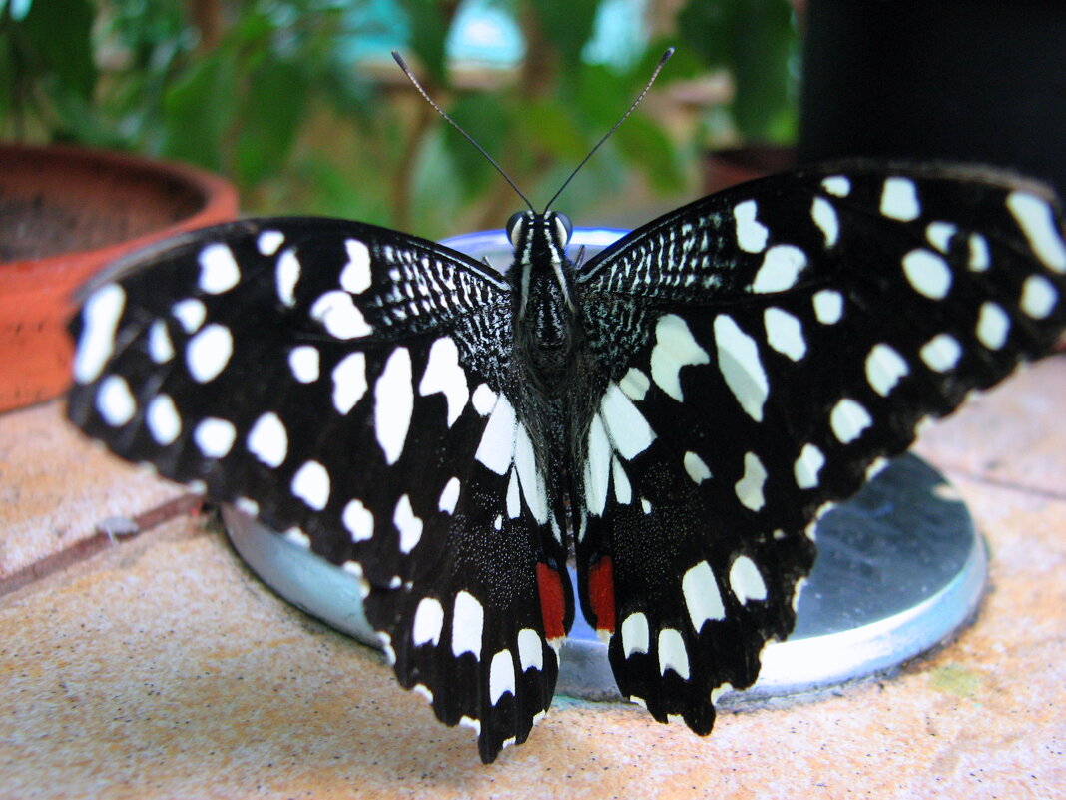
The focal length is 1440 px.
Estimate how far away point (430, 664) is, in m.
0.117
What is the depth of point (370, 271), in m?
0.115
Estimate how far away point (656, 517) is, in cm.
12.5
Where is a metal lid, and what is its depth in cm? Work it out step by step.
Location: (841, 607)
Edges: (234, 543), (980, 585)
Size in pixels = sqrt((980 - 234)^2 + (585 - 543)^2) = 747 px
Physical size: about 7.3 cm
Depth = focal length * physical size / size in pixels = 1440 * 7.3 / 747 = 14.1 cm
